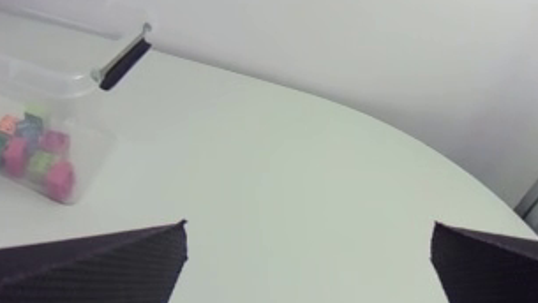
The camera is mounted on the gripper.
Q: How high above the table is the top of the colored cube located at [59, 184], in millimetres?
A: Approximately 57 millimetres
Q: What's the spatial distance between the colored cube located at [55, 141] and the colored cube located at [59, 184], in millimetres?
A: Approximately 64 millimetres
